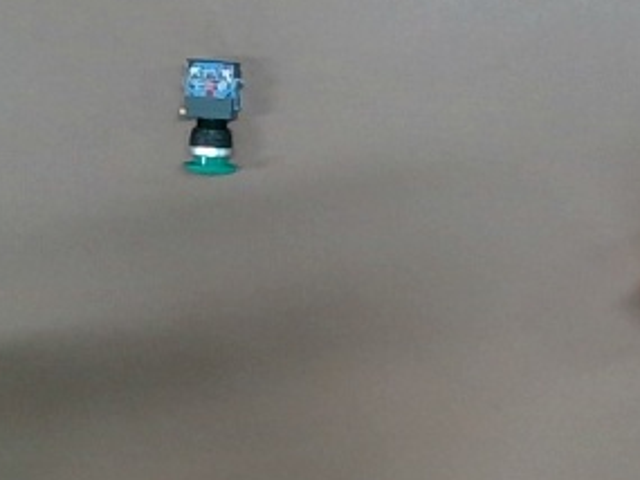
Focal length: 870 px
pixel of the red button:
not in frame
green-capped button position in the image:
(212, 117)
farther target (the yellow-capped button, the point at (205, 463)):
yellow-capped button not found
